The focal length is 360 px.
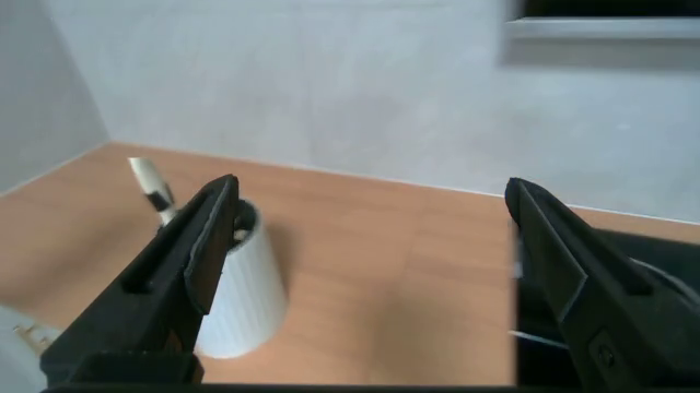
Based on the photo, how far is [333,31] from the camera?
75.5 cm

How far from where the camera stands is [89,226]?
823 millimetres

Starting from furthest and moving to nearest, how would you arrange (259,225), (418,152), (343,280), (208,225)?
(418,152) > (343,280) > (259,225) > (208,225)

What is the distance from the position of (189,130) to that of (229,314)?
78.2 centimetres

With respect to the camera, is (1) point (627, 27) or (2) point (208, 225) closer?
(2) point (208, 225)

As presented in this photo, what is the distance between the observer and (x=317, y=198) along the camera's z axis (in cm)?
84.4

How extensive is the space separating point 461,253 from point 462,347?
197 millimetres

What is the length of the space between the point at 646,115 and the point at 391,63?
0.48 m

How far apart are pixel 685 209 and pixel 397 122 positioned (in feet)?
2.00

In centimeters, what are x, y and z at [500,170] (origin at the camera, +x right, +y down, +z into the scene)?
(34.6, -5.5, 80.1)

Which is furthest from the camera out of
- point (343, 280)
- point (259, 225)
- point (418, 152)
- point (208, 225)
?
point (418, 152)

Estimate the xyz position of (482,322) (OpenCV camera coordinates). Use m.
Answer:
(0.206, 0.194, 0.537)

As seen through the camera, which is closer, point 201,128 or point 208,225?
point 208,225

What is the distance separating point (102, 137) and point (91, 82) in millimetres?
175

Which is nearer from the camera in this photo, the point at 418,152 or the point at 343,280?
the point at 343,280

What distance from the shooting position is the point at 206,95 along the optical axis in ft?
3.23

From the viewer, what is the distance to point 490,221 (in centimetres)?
73.5

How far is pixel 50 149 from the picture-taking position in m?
1.05

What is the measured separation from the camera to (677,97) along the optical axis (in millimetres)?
609

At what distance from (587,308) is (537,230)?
2.8 cm

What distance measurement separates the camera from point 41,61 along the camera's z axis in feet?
3.28

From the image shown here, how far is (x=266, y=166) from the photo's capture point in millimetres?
993

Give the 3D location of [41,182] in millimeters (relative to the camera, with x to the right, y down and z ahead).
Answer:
(-878, -35, 1015)
